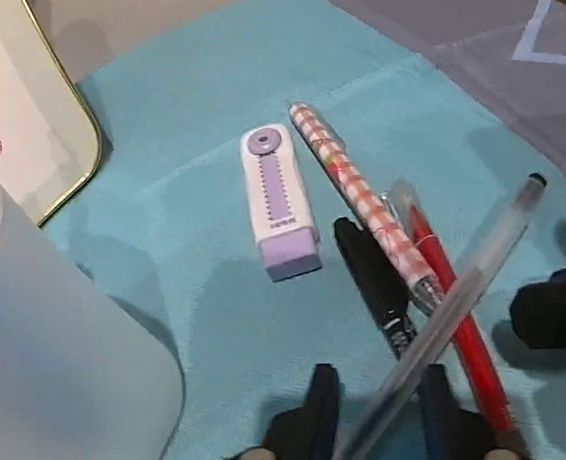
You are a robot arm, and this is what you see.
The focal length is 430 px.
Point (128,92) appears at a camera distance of 0.283m.
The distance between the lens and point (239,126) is 0.224m.
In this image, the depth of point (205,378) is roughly 0.147m.
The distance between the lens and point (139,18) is 0.471m.
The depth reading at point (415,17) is 0.262m.
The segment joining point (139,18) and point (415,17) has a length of 0.362m.
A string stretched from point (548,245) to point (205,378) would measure 0.139m.
